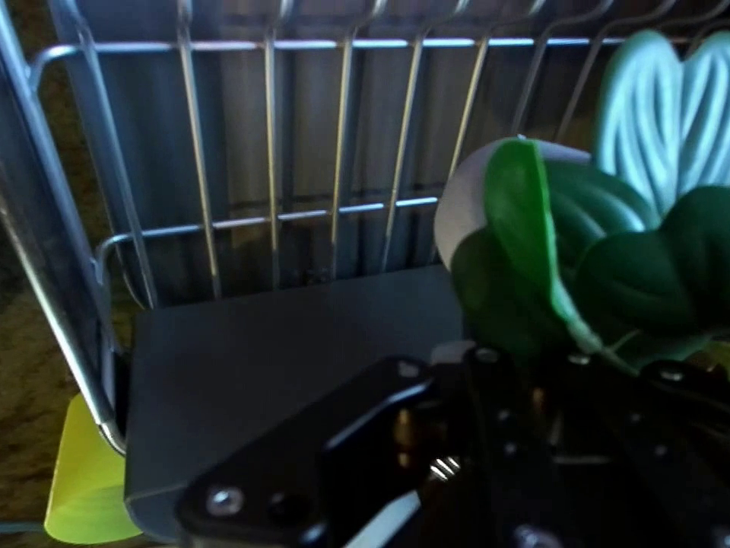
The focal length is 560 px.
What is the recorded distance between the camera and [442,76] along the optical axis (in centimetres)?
25.3

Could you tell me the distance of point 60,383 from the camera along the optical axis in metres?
0.385

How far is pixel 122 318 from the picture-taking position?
11.13 inches

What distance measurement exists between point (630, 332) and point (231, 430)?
0.542ft

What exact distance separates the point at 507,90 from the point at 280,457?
227mm

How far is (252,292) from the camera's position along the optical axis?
30.9cm

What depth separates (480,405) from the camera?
0.326 ft

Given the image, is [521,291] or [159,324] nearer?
[521,291]

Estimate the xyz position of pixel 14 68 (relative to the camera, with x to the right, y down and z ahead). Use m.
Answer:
(-0.099, -0.058, 0.164)

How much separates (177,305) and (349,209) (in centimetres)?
10.1

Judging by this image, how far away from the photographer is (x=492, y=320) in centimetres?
14.2

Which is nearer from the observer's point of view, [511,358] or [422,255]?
[511,358]

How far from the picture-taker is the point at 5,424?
0.397m

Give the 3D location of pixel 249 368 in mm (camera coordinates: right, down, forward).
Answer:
(-53, 44, 262)

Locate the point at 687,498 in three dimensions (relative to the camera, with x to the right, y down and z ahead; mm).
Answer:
(44, 31, 74)

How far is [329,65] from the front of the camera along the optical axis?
236 millimetres

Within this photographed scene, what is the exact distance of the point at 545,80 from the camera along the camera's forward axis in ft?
0.883

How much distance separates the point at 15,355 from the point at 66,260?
8.02 inches

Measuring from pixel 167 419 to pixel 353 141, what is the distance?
148 millimetres

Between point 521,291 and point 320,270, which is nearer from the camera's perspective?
point 521,291

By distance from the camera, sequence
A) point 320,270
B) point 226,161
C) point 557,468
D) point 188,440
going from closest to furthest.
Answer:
point 557,468 → point 188,440 → point 226,161 → point 320,270

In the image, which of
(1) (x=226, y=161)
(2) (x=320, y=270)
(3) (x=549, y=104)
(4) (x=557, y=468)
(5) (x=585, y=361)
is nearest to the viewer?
(4) (x=557, y=468)

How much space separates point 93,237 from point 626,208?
0.726 feet
